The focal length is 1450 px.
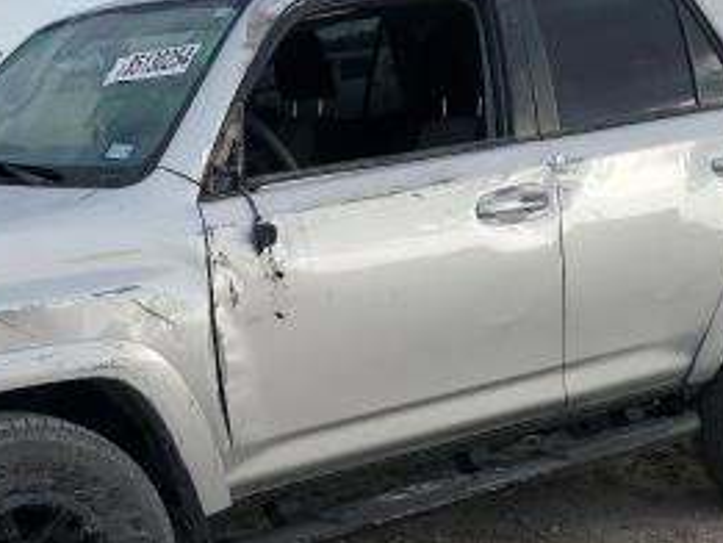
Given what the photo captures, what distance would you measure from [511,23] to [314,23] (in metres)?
0.58

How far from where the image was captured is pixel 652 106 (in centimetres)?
446

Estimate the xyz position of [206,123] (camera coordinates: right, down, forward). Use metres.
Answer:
(-0.39, -0.37, 3.60)

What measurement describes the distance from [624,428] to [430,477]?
0.78 m

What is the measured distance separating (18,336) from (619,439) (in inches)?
78.1

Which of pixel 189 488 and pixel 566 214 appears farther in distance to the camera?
pixel 566 214

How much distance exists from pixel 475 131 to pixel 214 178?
90cm

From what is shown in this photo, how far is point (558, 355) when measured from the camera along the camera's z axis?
4.15 meters

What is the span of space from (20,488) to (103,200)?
28.9 inches

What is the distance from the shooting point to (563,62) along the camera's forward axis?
4302 mm

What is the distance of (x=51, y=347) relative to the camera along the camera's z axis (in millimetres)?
3164

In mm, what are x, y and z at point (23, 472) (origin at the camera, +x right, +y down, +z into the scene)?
(-742, 441, 3105)

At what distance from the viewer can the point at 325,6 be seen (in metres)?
3.94

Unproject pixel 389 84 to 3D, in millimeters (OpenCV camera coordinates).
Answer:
(78, -565, 4480)

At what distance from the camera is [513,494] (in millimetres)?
5146

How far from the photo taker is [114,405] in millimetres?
3430

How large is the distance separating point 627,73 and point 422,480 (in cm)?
138

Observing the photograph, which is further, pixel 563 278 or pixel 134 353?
pixel 563 278

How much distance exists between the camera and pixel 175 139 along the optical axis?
3.57 m

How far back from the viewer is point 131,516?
3.27m

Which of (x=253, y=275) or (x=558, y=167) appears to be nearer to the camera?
(x=253, y=275)
